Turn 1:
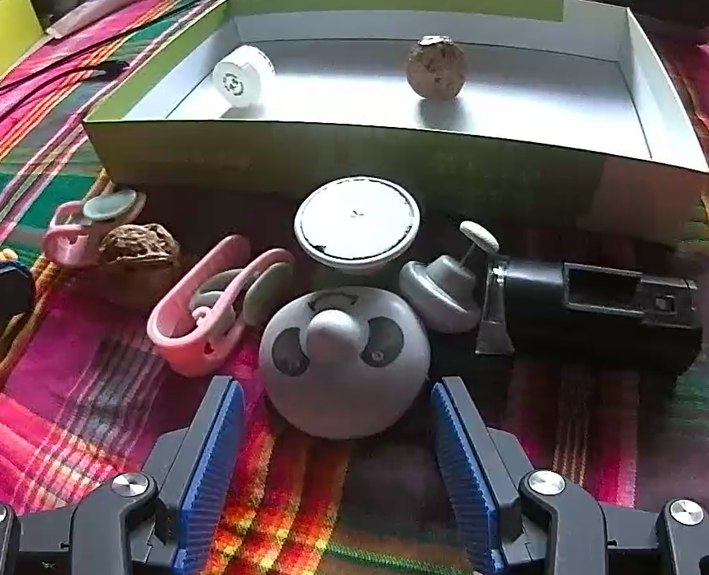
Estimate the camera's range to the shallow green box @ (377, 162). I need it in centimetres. around 15.9 cm
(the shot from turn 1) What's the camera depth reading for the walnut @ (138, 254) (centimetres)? around 14.4 cm
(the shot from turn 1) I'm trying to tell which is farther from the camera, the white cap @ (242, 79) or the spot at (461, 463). the white cap @ (242, 79)
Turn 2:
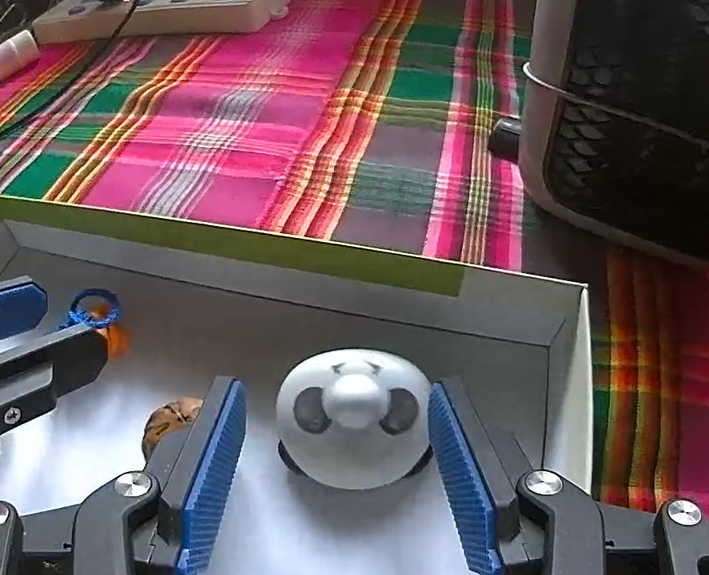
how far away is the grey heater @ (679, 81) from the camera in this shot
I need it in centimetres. around 12.3 cm
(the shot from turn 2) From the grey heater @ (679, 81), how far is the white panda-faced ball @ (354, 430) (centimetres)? around 14.6 cm
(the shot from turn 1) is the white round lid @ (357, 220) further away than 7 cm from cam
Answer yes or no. yes
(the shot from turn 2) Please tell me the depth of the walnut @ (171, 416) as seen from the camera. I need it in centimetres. around 12.5 cm
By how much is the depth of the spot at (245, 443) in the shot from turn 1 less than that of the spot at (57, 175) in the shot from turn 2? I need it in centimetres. 10.3 cm
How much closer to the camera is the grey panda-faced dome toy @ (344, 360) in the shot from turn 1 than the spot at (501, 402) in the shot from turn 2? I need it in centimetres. 3.0 cm
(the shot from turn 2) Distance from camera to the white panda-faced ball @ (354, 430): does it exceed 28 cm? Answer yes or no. no
